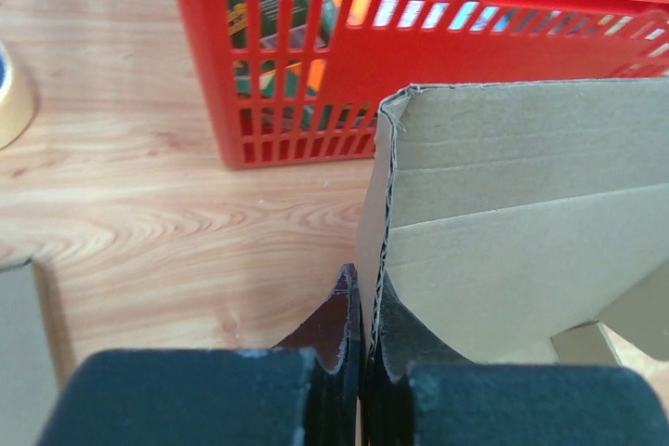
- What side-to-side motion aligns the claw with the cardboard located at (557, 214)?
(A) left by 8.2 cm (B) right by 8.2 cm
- (B)
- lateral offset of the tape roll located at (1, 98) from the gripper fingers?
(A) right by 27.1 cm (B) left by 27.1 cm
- (B)
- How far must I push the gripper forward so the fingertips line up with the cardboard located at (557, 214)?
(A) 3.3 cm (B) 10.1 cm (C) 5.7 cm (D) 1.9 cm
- (A)
